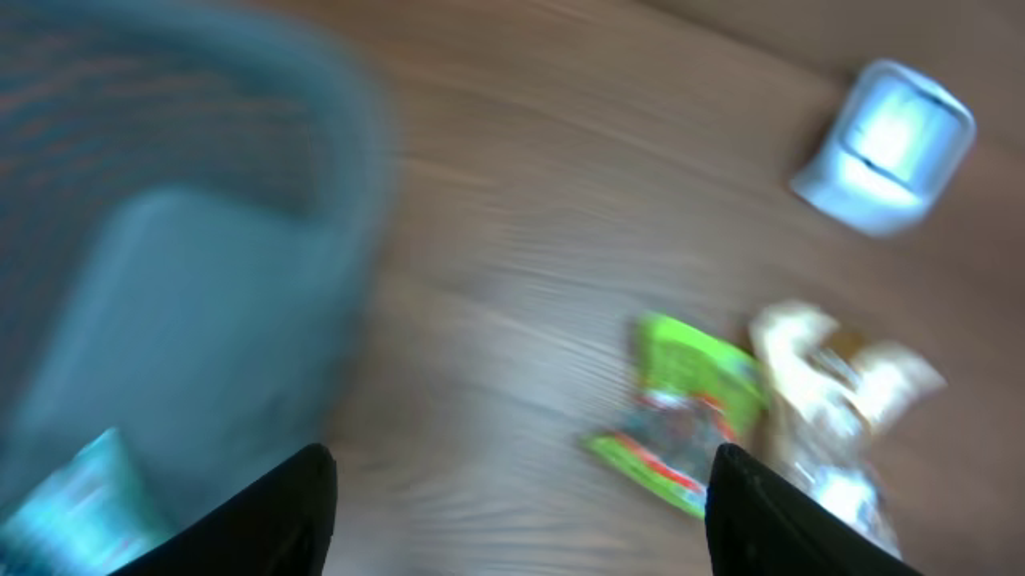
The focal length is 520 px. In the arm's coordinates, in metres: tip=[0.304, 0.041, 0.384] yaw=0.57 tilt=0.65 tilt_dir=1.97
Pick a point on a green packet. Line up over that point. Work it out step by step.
Green packet: at (699, 405)
Going straight down, the gripper lands at: (458, 402)
Offset right in the image ≈ 0.213 m
Offset up in the image ≈ -0.001 m
Image right, in the arm's axes = (cos(yaw), sin(yaw)) = (cos(0.57), sin(0.57)) = (0.842, 0.540)
Image up, in the arm's axes = (-sin(yaw), cos(yaw)) = (-0.540, 0.842)
Move = offset right × image right + offset up × image up = 0.213 × (0.842, 0.540) + (-0.001) × (-0.540, 0.842) = (0.180, 0.114) m
Target = tip + move = (0.304, 0.041) + (0.180, 0.114) = (0.484, 0.155) m
Length of the move = √(0.180² + 0.114²) = 0.213 m
Lined up before moving (within 0.02 m)? 0.213 ≥ 0.02, so no
